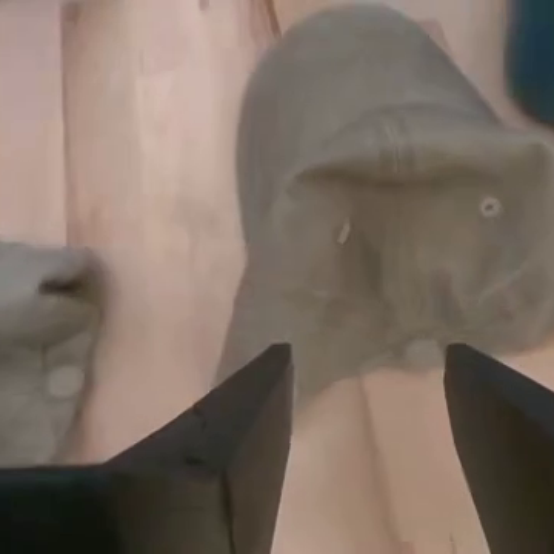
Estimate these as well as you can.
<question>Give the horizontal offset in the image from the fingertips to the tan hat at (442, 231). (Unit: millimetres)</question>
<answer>right: 35 mm</answer>
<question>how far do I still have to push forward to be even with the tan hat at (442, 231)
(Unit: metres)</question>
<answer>0.098 m</answer>
